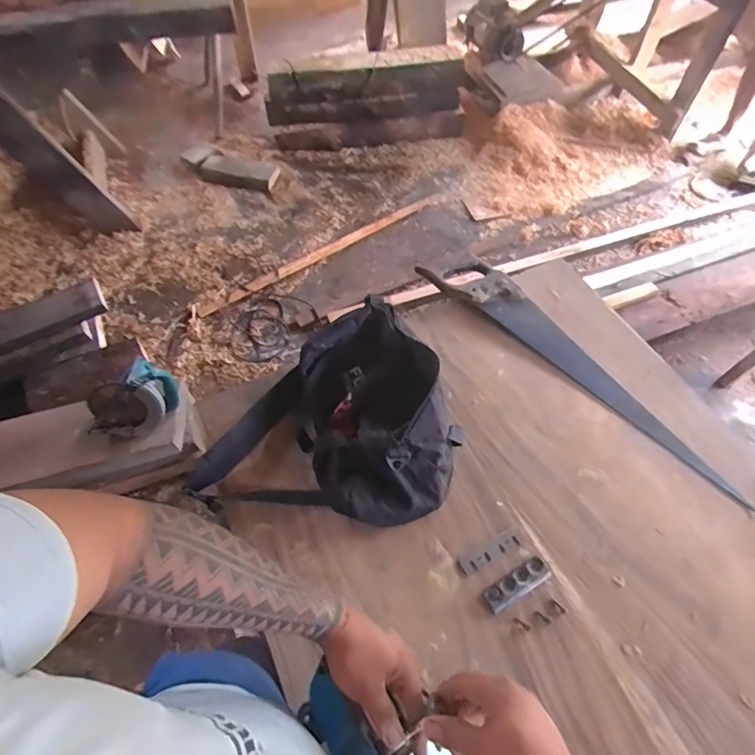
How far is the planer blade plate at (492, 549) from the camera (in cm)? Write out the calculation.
Edge pixels: (458, 571), (519, 535)
Real size ≈ 10.9 cm
Size in the image = √((519 − 458)² + (571 − 535)²) = 71 px
Focal length ≈ 470 px
Distance from the camera = focal length × real size / size in the image = 470 × 10.9 / 71 = 72.2 cm
